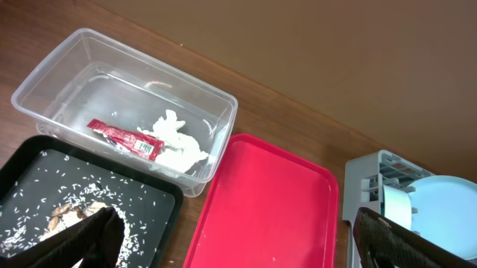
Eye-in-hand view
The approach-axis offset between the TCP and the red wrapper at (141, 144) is 32 cm.
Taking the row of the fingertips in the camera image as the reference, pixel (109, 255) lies below it.
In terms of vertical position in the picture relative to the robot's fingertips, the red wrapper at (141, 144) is further up.
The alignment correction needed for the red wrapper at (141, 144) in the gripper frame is 18 cm left and 14 cm down.
